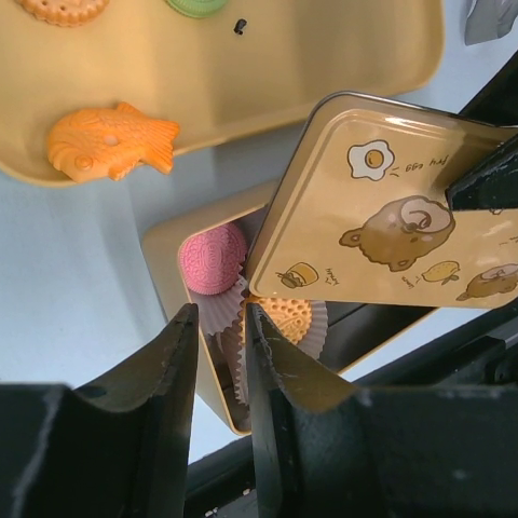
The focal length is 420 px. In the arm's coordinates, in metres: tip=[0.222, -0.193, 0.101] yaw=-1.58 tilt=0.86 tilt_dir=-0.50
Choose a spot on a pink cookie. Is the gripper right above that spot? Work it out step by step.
Pink cookie: at (213, 254)
Where the gripper would land: (141, 273)
Gap right in the picture ~ 0.034 m
Gap up in the picture ~ 0.010 m
Picture right, in the arm's axes = (cos(yaw), sin(yaw)) = (cos(-1.58), sin(-1.58)) = (-0.009, -1.000)
Picture up, in the arm's axes = (-sin(yaw), cos(yaw)) = (1.000, -0.009)
Move = gap right * picture right + gap up * picture up = 0.034 * (-0.009, -1.000) + 0.010 * (1.000, -0.009) = (0.010, -0.034) m
Goal = tip + move = (0.222, -0.193) + (0.010, -0.034) = (0.232, -0.227) m
Distance to move = sqrt(0.010**2 + (-0.034)**2) = 0.035 m
Lined up (within 0.02 m)? 0.035 >= 0.02, so no
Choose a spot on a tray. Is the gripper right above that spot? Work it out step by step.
Tray: at (18, 70)
Where the gripper would land: (141, 273)
Gap right in the picture ~ -0.054 m
Gap up in the picture ~ 0.097 m
Picture right, in the arm's axes = (cos(yaw), sin(yaw)) = (cos(-1.58), sin(-1.58)) = (-0.009, -1.000)
Picture up, in the arm's axes = (-sin(yaw), cos(yaw)) = (1.000, -0.009)
Move = gap right * picture right + gap up * picture up = -0.054 * (-0.009, -1.000) + 0.097 * (1.000, -0.009) = (0.097, 0.053) m
Goal = tip + move = (0.222, -0.193) + (0.097, 0.053) = (0.319, -0.140) m
Distance to move = sqrt(0.097**2 + 0.053**2) = 0.111 m
Lined up (within 0.02 m)? 0.111 >= 0.02, so no
